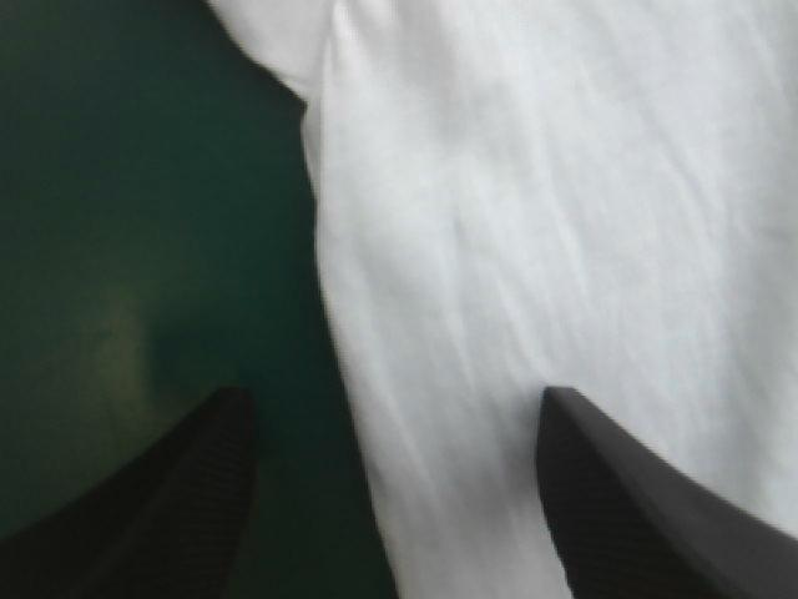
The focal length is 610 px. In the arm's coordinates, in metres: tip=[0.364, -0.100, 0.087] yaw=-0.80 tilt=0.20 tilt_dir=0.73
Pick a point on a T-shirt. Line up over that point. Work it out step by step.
T-shirt: pixel (555, 181)
Going straight down, the gripper lands at: (401, 428)
Gap right in the image ≈ 0.031 m
Gap up in the image ≈ 0.046 m
Image right, in the arm's axes = (cos(yaw), sin(yaw)) = (cos(-0.80), sin(-0.80)) = (0.697, -0.717)
Image up, in the arm's axes = (-sin(yaw), cos(yaw)) = (0.717, 0.697)
Move = gap right * image right + gap up * image up = 0.031 * (0.697, -0.717) + 0.046 * (0.717, 0.697) = (0.055, 0.010) m
Goal = tip + move = (0.364, -0.100) + (0.055, 0.010) = (0.419, -0.090) m
Distance to move = sqrt(0.055^2 + 0.010^2) = 0.056 m
Lined up before the move (within 0.02 m)? 0.056 >= 0.02, so no
